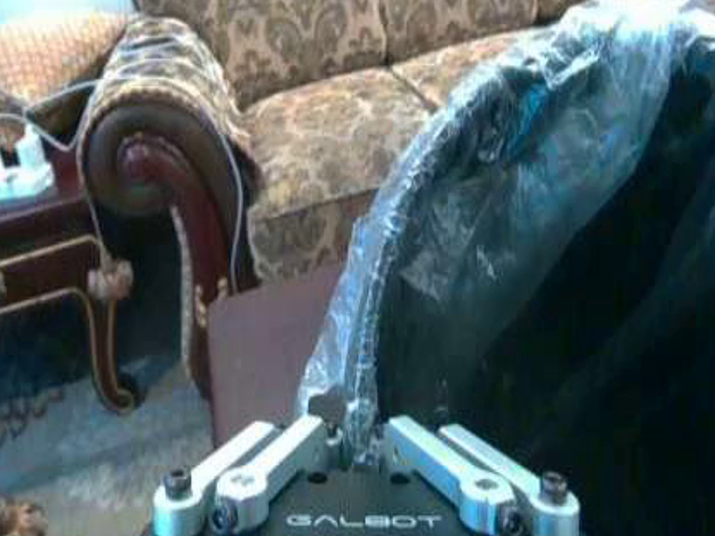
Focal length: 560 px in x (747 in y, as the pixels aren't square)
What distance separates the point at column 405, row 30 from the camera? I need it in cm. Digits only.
181.4
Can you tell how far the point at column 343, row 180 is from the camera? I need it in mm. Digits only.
1311
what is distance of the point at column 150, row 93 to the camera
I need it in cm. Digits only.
116.0
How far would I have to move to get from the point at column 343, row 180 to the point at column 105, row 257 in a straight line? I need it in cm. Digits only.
57.3
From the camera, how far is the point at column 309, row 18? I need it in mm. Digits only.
1728
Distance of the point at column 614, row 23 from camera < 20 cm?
no
